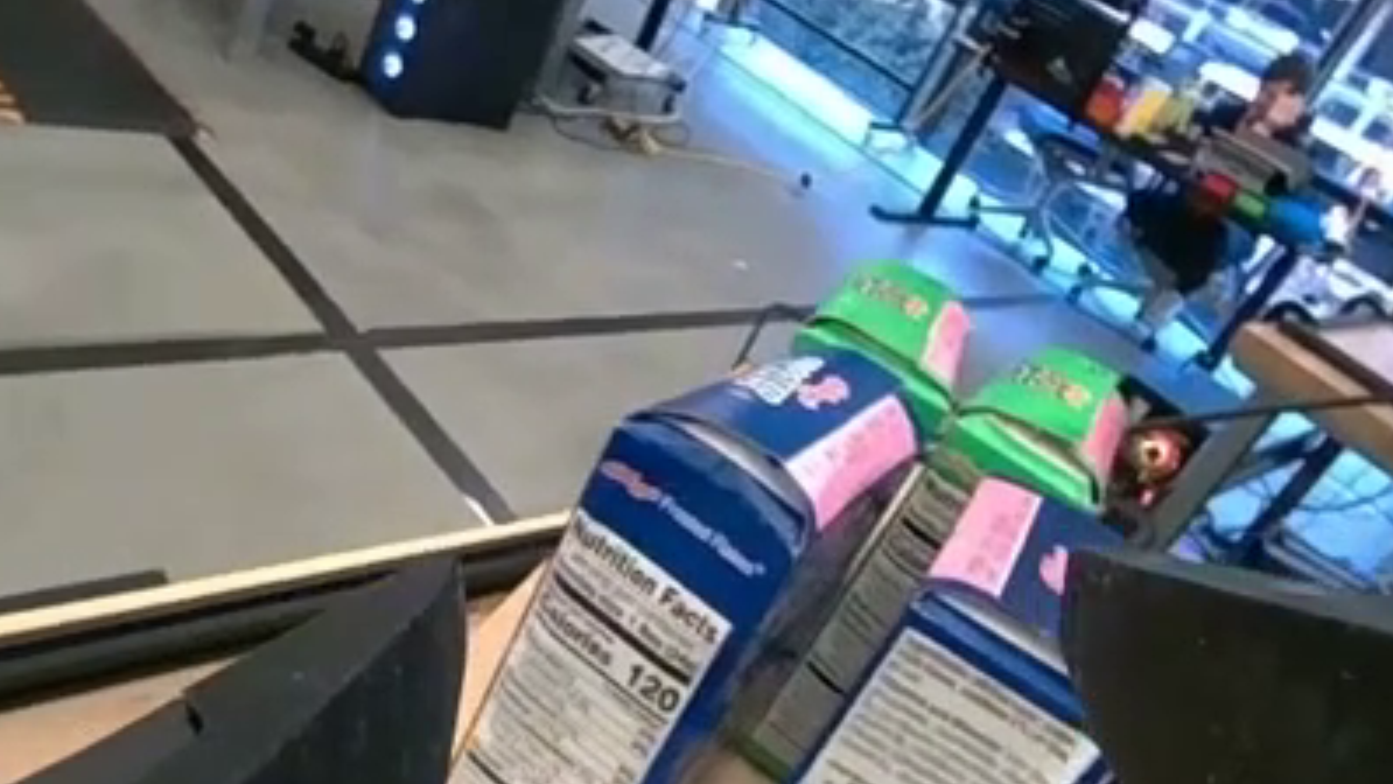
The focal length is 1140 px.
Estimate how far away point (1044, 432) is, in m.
0.26
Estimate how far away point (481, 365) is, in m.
1.96
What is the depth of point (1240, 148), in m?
2.94
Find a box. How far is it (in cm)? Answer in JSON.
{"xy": [736, 488], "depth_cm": 19.6}
